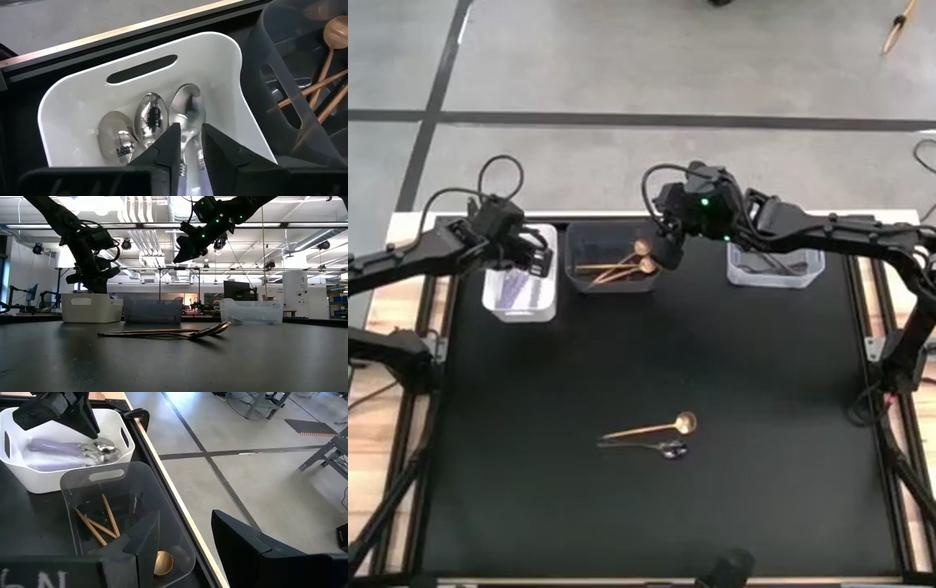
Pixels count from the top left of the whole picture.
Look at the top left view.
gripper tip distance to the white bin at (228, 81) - 0.053 m.
